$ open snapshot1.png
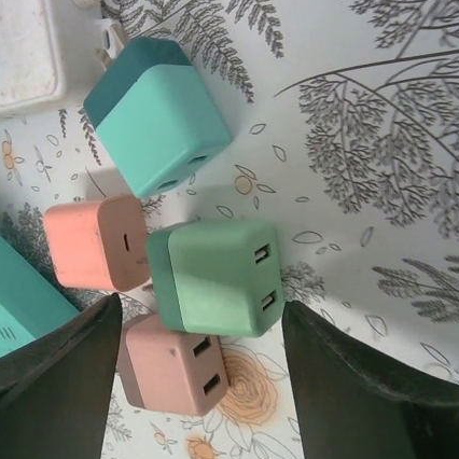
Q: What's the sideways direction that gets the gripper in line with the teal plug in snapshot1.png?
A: left
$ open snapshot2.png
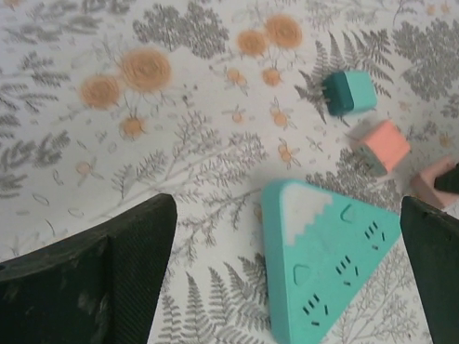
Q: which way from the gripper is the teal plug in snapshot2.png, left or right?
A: right
